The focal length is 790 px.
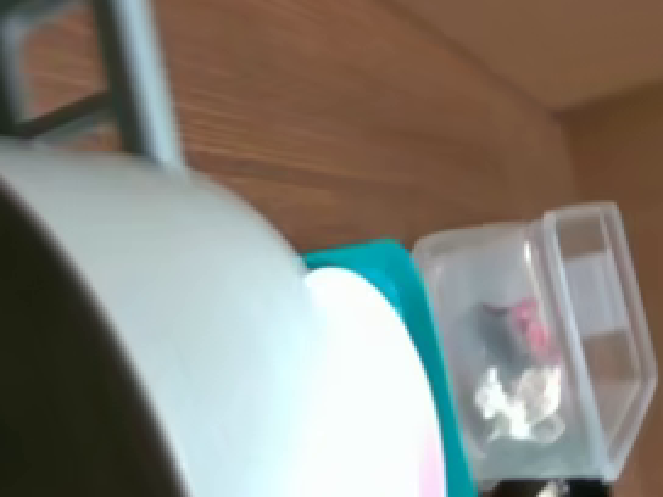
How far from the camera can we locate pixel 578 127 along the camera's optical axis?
3.821 feet

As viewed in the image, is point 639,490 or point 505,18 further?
point 639,490

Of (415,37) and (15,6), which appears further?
(415,37)

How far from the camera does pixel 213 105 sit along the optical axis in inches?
15.55

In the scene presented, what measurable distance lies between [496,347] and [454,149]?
0.227 metres

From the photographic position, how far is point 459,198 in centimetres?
67.6

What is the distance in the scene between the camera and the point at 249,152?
41.3 cm

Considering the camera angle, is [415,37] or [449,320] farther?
[415,37]

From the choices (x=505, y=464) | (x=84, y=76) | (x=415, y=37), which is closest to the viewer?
(x=84, y=76)

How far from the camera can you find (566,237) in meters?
0.781

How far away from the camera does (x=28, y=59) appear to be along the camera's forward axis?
302 millimetres

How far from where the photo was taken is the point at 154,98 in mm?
189

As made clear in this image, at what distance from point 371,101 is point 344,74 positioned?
3.5 centimetres

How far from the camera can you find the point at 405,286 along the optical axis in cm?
51.2

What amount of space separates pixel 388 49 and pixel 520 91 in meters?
0.406

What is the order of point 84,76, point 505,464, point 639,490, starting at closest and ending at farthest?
point 84,76
point 505,464
point 639,490

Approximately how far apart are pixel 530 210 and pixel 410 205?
337mm

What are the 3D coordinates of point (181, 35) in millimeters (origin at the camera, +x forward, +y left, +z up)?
(387, 70, 101)

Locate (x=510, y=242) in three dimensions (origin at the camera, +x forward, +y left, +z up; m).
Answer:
(0.512, -0.118, 0.004)

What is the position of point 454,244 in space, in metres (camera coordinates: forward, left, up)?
(0.547, -0.086, 0.002)

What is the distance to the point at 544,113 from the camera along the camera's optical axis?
105.8cm

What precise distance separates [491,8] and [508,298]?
305 millimetres

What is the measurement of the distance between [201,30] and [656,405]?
3.153 ft
